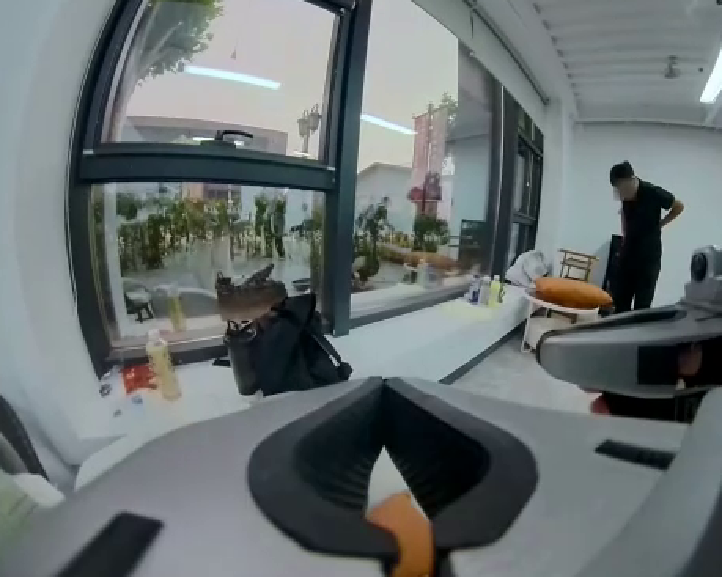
Distance from the point at <560, 280> to the point at <254, 120>? [feet] 6.9 ft.
For this photo, is the point at <444, 294> or the point at <287, 291> closer to the camera? The point at <287, 291>.
What is the distance between the camera and the point at <438, 304>? [feet] 4.9 ft.
What's the z-distance of the point at <254, 120> from the camera? [feet] 2.2 ft.
